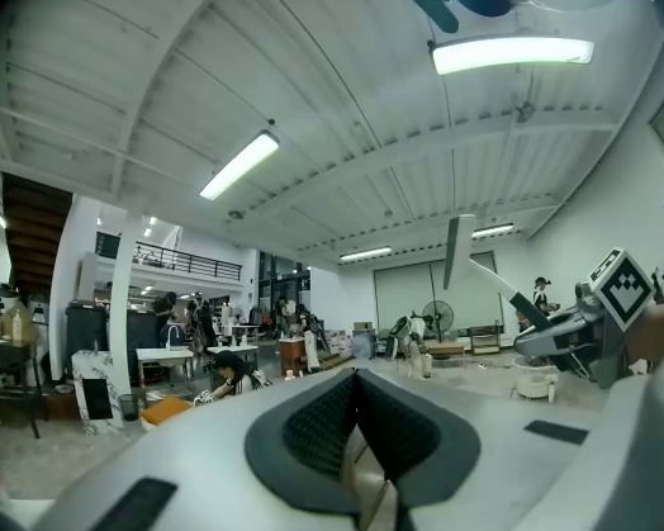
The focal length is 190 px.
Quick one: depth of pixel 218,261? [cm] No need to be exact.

~742 centimetres

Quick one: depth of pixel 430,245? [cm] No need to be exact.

~478 centimetres

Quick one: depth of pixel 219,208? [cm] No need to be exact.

~285 centimetres

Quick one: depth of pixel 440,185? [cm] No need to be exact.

~238 centimetres

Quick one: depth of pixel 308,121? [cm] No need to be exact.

~153 centimetres

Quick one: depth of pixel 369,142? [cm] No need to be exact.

~177 centimetres

